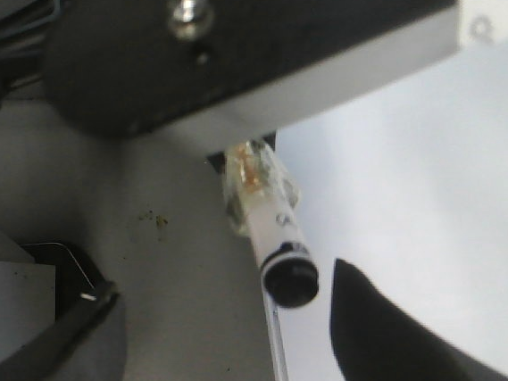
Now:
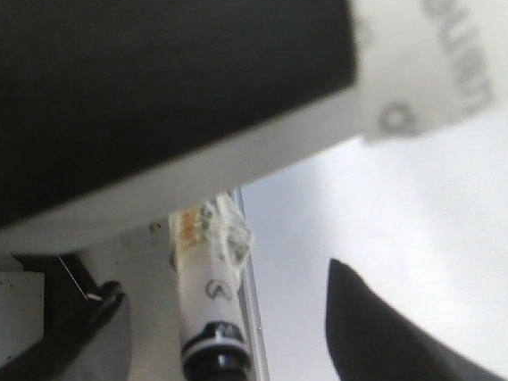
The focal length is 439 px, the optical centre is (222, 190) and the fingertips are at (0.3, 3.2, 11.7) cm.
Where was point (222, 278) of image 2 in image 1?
[287, 213]
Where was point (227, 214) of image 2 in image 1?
[279, 169]
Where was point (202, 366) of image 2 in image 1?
[280, 273]
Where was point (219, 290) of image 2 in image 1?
[286, 220]
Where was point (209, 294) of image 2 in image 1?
[280, 222]
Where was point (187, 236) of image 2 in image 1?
[250, 183]
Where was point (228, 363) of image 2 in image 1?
[300, 272]
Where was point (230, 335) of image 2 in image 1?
[301, 251]
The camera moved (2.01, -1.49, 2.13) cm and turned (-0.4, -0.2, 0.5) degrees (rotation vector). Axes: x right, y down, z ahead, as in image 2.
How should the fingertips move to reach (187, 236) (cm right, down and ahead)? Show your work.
Same point in image 1: (250, 183)
Lens distortion: small
Corrected for the turn = (250, 183) rotated by (0.4, 0.2, -0.5) degrees = (251, 180)
Shift in x = 251 - 187 = 64 px
Pixels from centre = 251 - 222 = 29 px
Depth = (focal length · move right - pixels from centre · move ahead) / shift = (439 · 2.01 - 29 · 2.13) / 64 = (882.39 - 61.77) / 64 = 820.62 / 64 = 12.8 cm
Right of the camera = (x - centre x) · depth / focal length = (187 - 222) · 12.8 / 439 = -1.0 cm
Down from the camera = (y - centre y) · depth / focal length = (236 - 190) · 12.8 / 439 = 1.3 cm
From the fingertips = (right, down, depth) - fingertips = (-1.0, 1.3, 12.8) - (0.3, 3.2, 11.7) = (-1.3, -1.9, 1.1) cm
Between the fingers? no
